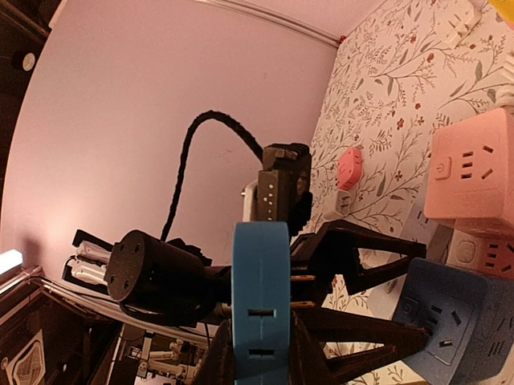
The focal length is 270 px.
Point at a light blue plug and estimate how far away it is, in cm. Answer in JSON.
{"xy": [260, 297], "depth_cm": 7.0}
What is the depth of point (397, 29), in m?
0.385
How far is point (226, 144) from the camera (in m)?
0.760
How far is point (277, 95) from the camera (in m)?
0.767
